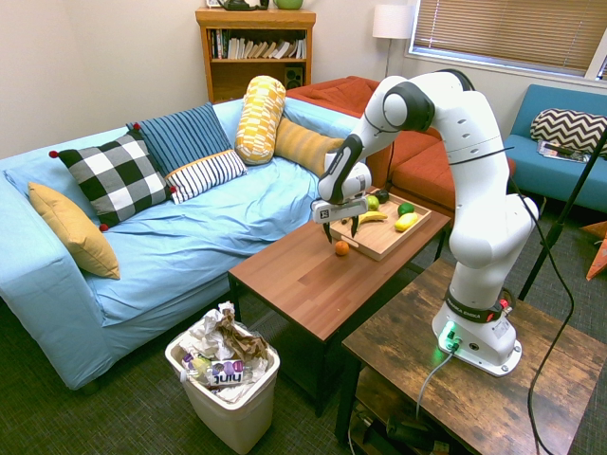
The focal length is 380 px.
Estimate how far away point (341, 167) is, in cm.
105.9
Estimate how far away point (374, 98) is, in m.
0.935
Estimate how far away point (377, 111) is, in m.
0.932
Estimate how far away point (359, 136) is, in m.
0.997
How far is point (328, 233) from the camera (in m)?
1.364
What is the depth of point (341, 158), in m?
1.048
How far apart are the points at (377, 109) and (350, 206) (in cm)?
45.1
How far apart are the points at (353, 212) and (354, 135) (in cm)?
38.8
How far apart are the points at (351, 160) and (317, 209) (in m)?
0.306
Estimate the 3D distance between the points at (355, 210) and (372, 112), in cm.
45.4
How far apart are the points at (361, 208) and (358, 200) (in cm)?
4.1
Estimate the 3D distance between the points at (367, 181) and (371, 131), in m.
0.223
